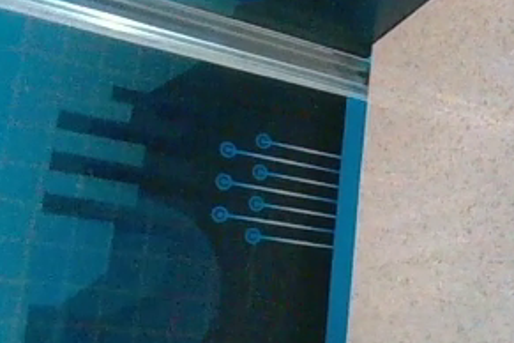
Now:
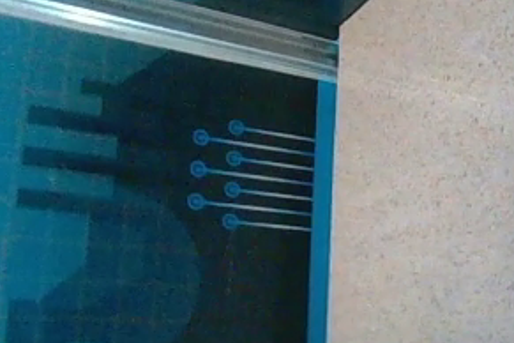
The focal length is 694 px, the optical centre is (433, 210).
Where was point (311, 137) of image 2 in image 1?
[338, 154]
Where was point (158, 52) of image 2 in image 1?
[188, 62]
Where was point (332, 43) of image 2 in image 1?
[364, 61]
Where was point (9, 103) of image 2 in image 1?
[40, 107]
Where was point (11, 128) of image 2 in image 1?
[41, 132]
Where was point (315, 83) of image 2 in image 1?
[344, 100]
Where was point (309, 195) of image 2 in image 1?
[334, 212]
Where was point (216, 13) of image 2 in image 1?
[250, 26]
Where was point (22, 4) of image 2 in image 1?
[58, 9]
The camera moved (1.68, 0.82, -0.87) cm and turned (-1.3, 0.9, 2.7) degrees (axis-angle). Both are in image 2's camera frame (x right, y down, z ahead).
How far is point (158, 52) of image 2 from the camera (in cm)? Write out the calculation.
In image 1: (188, 62)
Lens distortion: small
Corrected for the turn = (188, 62) rotated by (1.3, -0.9, -2.7) degrees = (167, 57)
Parallax in x = 167 - 158 = 9 px, too small to triangulate
Estimated depth ~ 76.8 cm
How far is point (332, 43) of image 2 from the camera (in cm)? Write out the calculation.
In image 1: (364, 61)
Lens distortion: small
Corrected for the turn = (364, 61) rotated by (1.3, -0.9, -2.7) degrees = (345, 48)
Parallax in x = 345 - 332 = 13 px
Pixels from centre = 345 - 433 = -88 px
Depth = (focal length * move right - pixels from centre * move ahead) / parallax = (694 * 1.68 - (-88) * (-0.87)) / 13 = (1165.92 - 76.56) / 13 = 1089.36 / 13 = 83.8 cm
